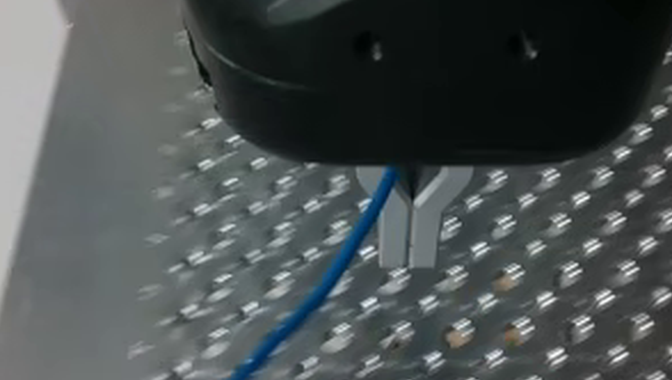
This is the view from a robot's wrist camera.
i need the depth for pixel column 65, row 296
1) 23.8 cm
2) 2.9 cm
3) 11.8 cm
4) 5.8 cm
1)
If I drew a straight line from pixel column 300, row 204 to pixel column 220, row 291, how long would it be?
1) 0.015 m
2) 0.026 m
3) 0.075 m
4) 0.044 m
4)
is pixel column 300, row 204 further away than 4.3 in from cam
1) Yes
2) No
1)
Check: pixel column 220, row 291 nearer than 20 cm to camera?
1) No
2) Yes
1)
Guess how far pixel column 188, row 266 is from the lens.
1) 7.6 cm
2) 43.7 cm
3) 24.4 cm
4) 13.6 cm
3)
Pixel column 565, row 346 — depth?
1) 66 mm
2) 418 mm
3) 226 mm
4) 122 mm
3)
